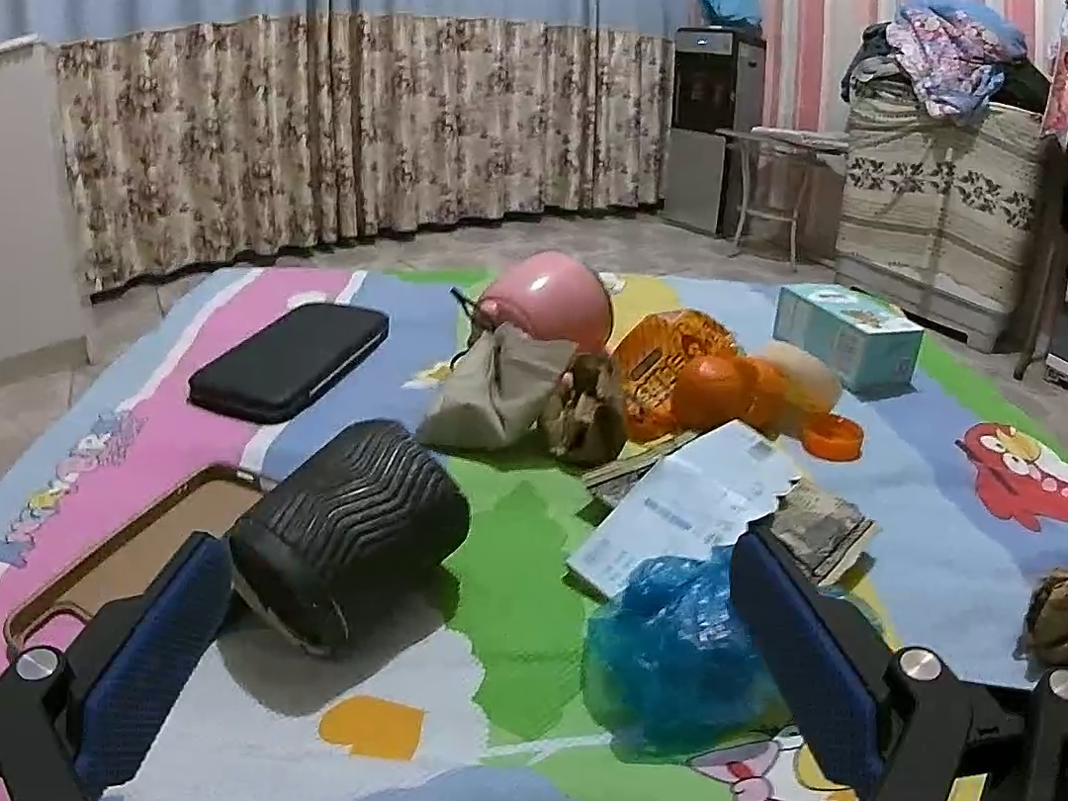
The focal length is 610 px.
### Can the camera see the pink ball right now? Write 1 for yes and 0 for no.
1

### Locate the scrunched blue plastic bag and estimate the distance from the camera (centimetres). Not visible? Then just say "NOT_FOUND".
(675, 648), 16 centimetres

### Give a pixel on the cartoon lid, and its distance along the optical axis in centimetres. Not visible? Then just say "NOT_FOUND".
NOT_FOUND

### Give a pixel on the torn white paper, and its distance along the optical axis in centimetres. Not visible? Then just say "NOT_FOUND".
(685, 519), 24 centimetres

